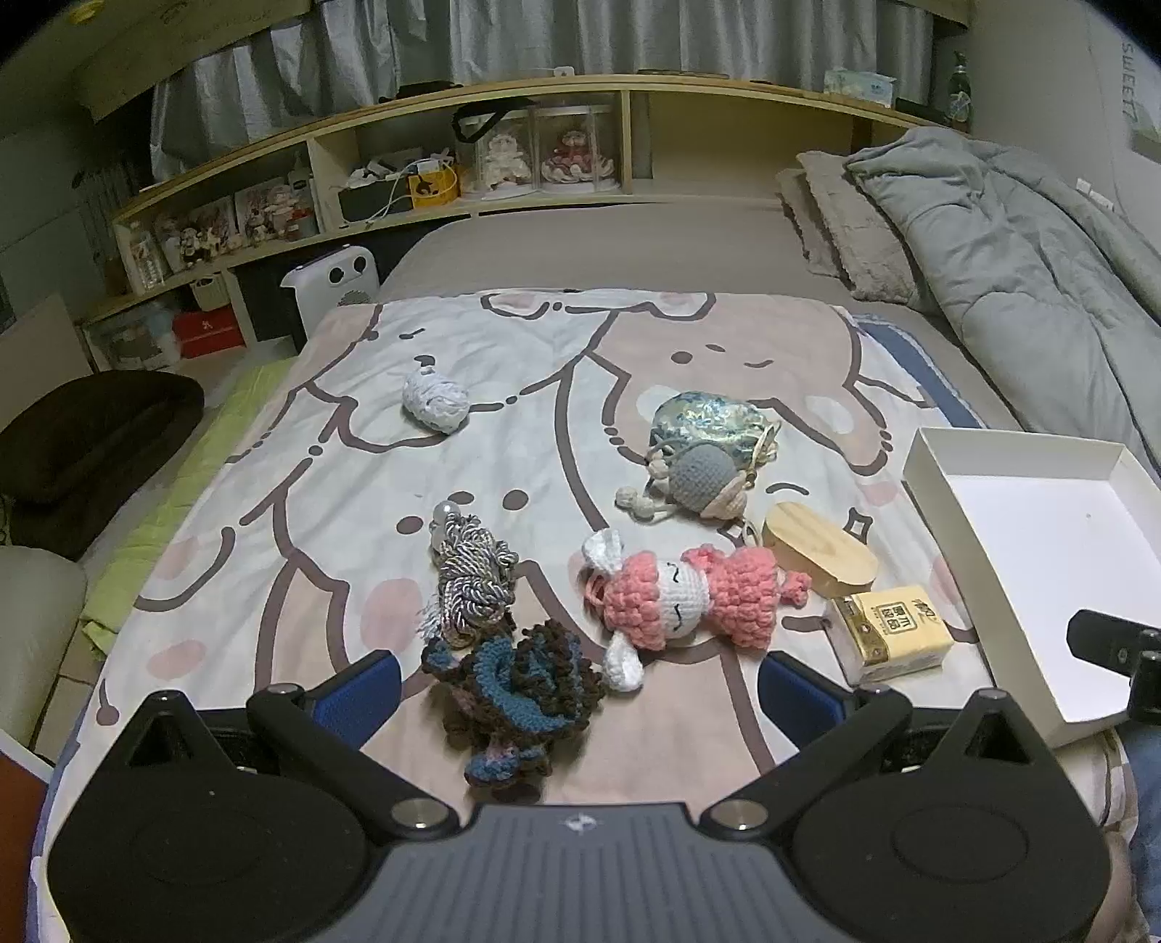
<question>Which way in the image, up or down, should the robot move the brocade pouch to put it at the tissue pack?</question>
<answer>down</answer>
<question>would the tissue pack travel farther from the camera or closer to it on its way to the white yarn ball?</question>
<answer>farther</answer>
<question>Tell me whether the white yarn ball has to head closer to the camera or farther from the camera to reach the pink crochet doll.</question>
<answer>closer</answer>
